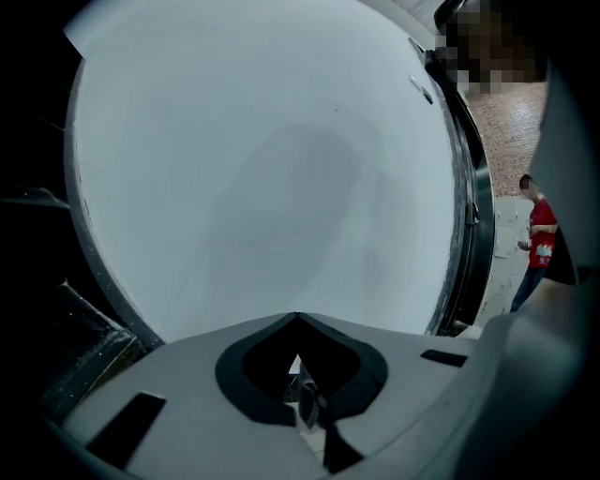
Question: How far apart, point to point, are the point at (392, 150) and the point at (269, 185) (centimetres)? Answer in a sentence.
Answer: Going straight from the point at (392, 150) to the point at (269, 185) covers 32.7 centimetres.

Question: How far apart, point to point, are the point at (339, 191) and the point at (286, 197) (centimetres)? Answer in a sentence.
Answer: Going straight from the point at (339, 191) to the point at (286, 197) covers 10.4 centimetres.

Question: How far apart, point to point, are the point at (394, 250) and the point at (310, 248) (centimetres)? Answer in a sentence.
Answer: Going straight from the point at (394, 250) to the point at (310, 248) covers 21.7 centimetres.

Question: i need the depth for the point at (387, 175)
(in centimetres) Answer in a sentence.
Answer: From where the picture was taken, the point at (387, 175) is about 29.2 centimetres away.

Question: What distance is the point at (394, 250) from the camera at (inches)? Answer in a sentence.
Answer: From the viewpoint of this photo, the point at (394, 250) is 12.0 inches away.

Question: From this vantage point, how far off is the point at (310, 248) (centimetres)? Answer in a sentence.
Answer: From the viewpoint of this photo, the point at (310, 248) is 25.1 centimetres away.

